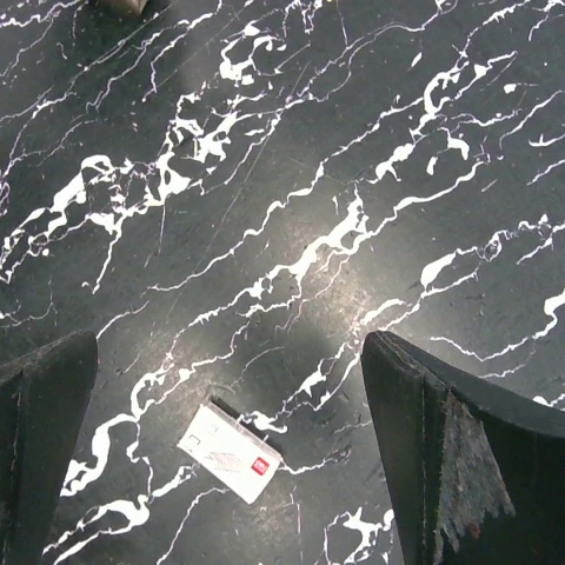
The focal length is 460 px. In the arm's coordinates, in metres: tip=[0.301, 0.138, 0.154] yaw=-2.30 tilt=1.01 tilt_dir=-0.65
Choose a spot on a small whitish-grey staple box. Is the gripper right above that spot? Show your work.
Small whitish-grey staple box: at (215, 440)
Spot straight below the gripper: (262, 341)
Gap right in the picture: about -0.024 m
Gap up in the picture: about -0.057 m
Picture right, in the arm's axes = (cos(yaw), sin(yaw)) = (cos(-2.30), sin(-2.30)) = (-0.666, -0.746)
Picture up, in the arm's axes = (-sin(yaw), cos(yaw)) = (0.746, -0.666)
Move = gap right * picture right + gap up * picture up = -0.024 * (-0.666, -0.746) + (-0.057) * (0.746, -0.666) = (-0.027, 0.056) m
Goal = tip + move = (0.301, 0.138) + (-0.027, 0.056) = (0.274, 0.194) m
Distance to move = sqrt((-0.027)^2 + 0.056^2) = 0.062 m
Lined up (within 0.02 m)? 0.062 >= 0.02, so no
